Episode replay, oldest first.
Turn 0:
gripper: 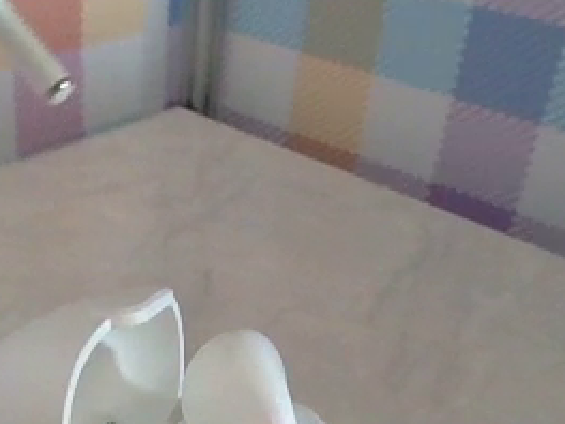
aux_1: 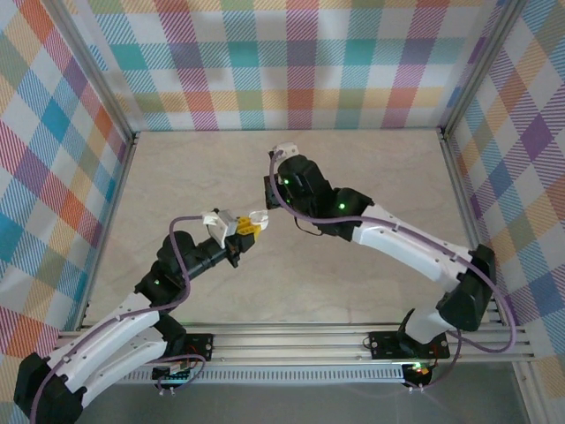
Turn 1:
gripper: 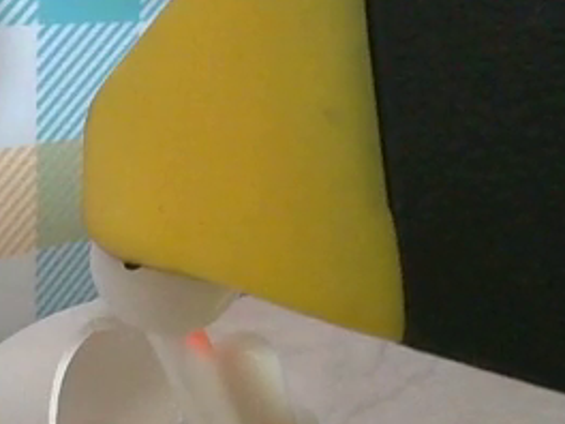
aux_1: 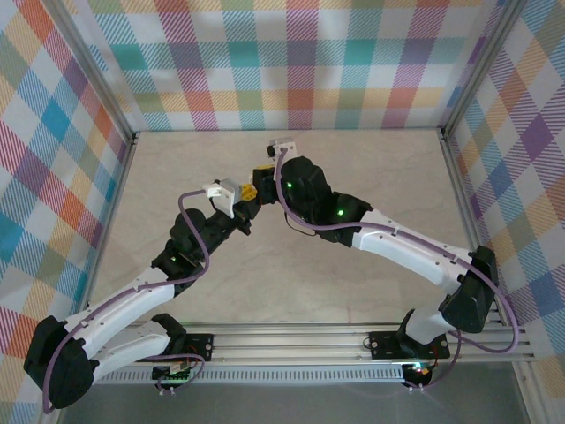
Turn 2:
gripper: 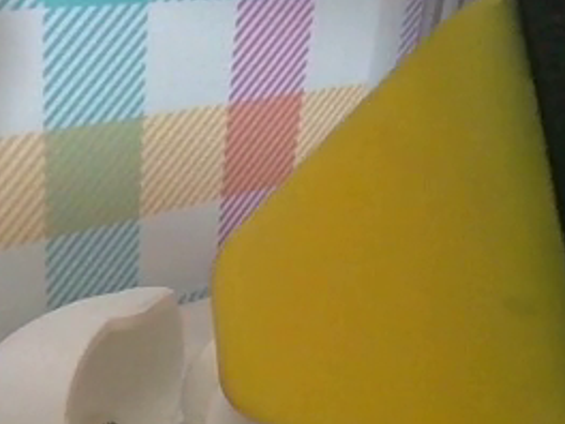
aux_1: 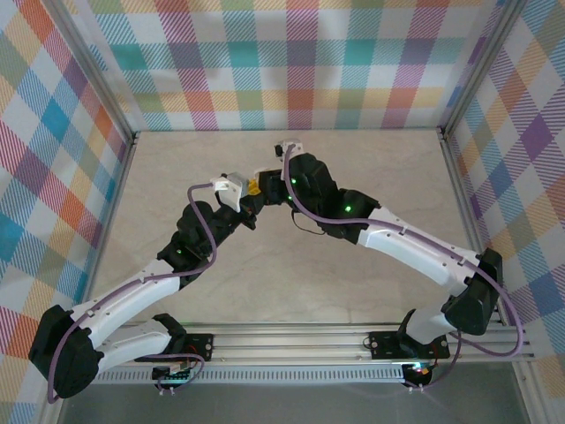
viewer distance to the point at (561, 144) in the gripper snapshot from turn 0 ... 78 centimeters
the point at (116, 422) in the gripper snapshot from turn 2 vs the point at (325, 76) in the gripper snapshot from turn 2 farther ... the point at (325, 76) in the gripper snapshot from turn 2
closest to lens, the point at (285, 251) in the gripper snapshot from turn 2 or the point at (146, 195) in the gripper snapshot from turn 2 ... the point at (285, 251) in the gripper snapshot from turn 2
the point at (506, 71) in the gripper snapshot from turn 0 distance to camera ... 79 centimeters
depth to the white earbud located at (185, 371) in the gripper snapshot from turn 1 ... 8 centimeters
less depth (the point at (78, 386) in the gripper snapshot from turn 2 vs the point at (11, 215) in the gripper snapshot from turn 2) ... the point at (78, 386) in the gripper snapshot from turn 2
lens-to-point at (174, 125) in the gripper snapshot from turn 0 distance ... 88 centimeters
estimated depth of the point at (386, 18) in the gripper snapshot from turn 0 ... 84 centimeters
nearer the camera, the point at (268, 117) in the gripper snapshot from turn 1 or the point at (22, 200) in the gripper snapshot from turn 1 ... the point at (268, 117) in the gripper snapshot from turn 1
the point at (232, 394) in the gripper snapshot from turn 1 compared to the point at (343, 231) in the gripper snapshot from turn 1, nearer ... the point at (343, 231) in the gripper snapshot from turn 1
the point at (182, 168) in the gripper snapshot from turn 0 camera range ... 79 centimeters
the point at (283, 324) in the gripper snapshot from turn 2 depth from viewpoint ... 6 centimeters
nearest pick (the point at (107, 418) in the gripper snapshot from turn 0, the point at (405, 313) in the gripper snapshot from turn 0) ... the point at (107, 418) in the gripper snapshot from turn 0
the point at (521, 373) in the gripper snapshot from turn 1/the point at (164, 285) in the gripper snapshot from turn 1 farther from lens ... the point at (164, 285) in the gripper snapshot from turn 1
